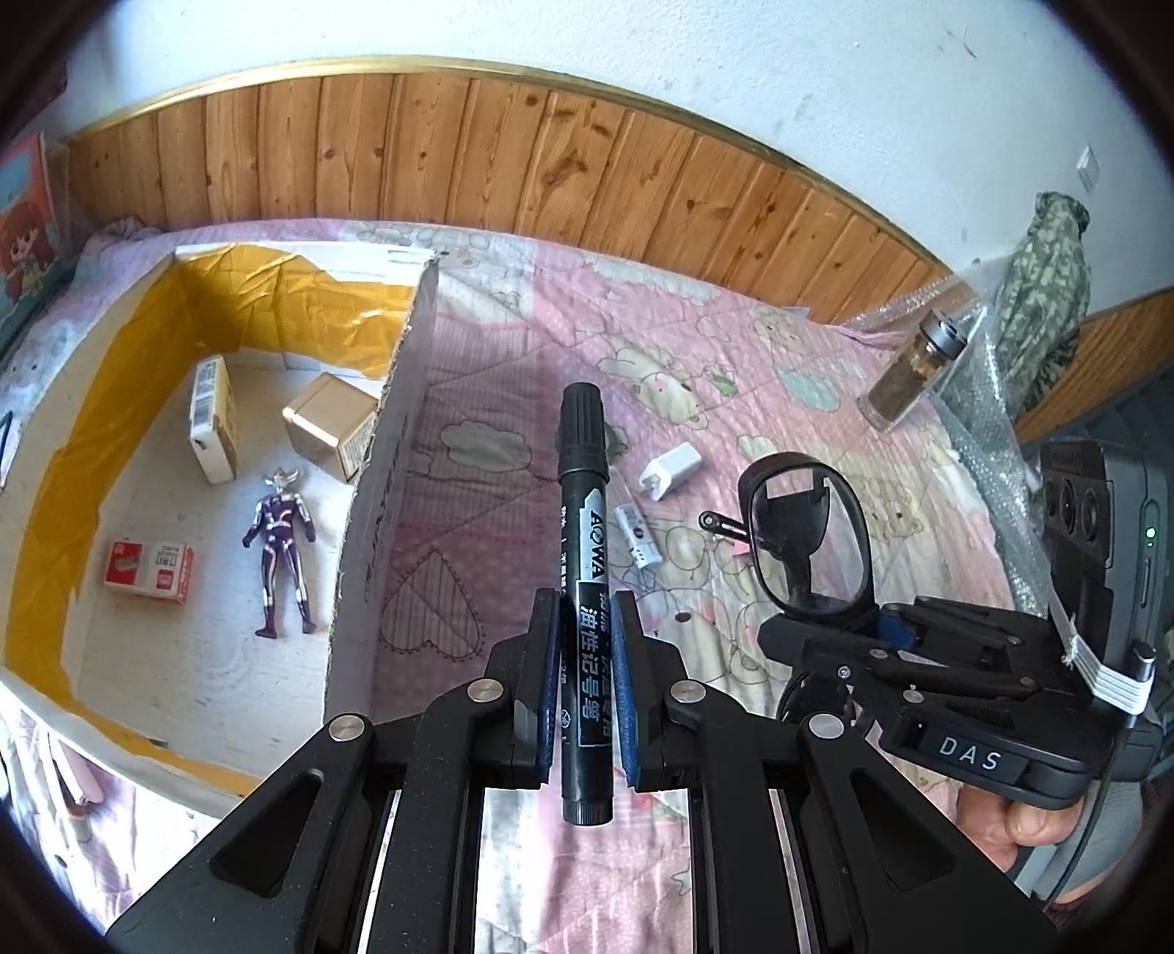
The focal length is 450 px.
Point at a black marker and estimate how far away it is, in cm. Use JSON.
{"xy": [585, 680], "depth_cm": 10.8}
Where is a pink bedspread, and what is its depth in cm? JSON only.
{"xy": [687, 359], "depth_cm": 46.2}
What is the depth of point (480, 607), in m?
0.256
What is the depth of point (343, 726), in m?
0.065
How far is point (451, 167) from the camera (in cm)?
43.1
